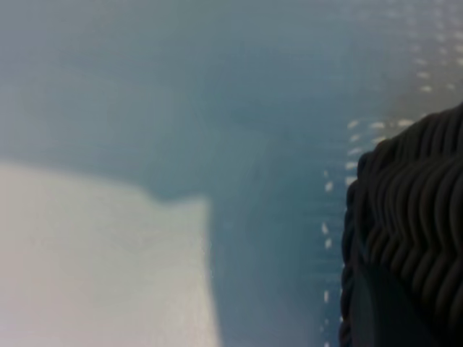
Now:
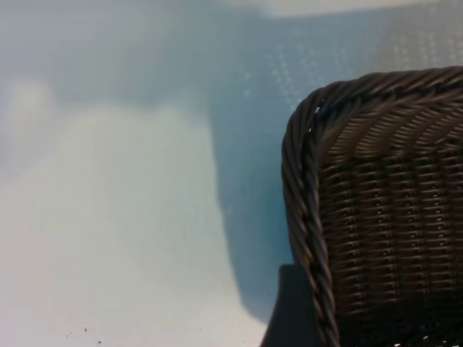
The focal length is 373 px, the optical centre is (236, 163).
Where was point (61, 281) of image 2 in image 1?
out of view
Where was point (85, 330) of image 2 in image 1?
out of view
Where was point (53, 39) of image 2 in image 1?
out of view
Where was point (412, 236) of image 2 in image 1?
out of view
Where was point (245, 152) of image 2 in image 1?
[273, 114]
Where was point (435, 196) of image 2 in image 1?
out of view
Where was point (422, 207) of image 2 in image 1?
out of view
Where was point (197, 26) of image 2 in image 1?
out of view
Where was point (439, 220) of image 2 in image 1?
out of view
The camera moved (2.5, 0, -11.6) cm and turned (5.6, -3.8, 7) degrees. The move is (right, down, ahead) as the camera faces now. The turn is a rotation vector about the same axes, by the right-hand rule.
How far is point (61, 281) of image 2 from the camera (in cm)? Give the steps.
Same point in image 1: out of view, so can't triangulate
Depth by eye ≈ 30.5 cm
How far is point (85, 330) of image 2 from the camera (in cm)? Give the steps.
Same point in image 1: out of view, so can't triangulate
Depth by eye ≈ 30.5 cm
